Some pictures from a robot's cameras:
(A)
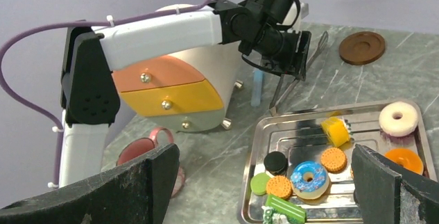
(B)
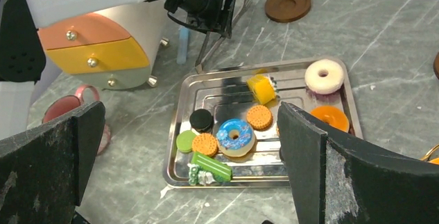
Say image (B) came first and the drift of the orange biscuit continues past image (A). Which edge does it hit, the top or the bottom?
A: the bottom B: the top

A

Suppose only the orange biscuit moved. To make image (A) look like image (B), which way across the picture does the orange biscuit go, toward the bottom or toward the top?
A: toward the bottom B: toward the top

B

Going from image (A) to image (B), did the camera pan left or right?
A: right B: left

A

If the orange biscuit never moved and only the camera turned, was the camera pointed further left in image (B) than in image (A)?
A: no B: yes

A

